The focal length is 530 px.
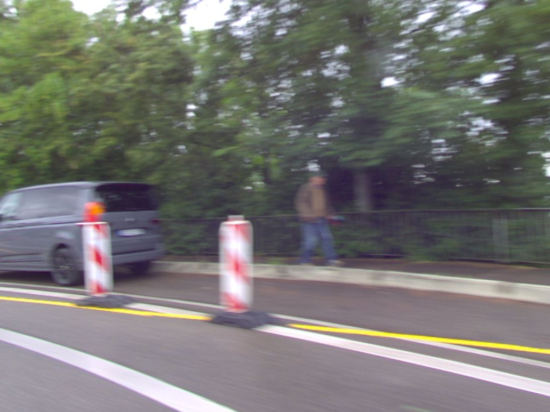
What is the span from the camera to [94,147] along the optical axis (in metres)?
16.0

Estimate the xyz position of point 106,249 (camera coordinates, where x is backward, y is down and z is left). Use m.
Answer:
(-7.84, 0.61, 2.43)

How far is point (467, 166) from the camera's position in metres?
9.62

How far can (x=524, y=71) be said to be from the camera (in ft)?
28.5

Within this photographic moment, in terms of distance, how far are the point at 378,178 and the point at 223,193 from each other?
4.46m

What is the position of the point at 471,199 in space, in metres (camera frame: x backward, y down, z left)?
(-9.98, -0.12, -3.73)

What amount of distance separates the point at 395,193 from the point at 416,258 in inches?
79.7

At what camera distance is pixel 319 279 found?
29.3 ft

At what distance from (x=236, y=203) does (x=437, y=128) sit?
7.82 meters

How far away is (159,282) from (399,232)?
5.48 m

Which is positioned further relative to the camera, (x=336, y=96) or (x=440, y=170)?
(x=440, y=170)

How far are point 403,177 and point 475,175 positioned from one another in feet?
7.61

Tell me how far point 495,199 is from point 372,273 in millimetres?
2653

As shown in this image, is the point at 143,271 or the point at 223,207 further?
the point at 223,207

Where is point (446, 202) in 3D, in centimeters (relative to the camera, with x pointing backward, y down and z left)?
(-1023, -6, -334)

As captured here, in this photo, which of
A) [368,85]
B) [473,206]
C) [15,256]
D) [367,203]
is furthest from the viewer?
[367,203]

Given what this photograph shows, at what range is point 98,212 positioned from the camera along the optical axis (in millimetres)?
7833

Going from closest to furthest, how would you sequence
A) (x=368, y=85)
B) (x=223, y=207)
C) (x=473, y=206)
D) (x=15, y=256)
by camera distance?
(x=368, y=85) < (x=473, y=206) < (x=15, y=256) < (x=223, y=207)

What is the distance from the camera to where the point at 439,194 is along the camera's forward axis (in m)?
10.3

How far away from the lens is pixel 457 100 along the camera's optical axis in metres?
7.58

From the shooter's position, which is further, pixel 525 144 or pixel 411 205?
pixel 411 205

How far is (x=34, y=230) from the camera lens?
33.9 feet

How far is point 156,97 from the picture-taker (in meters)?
14.5
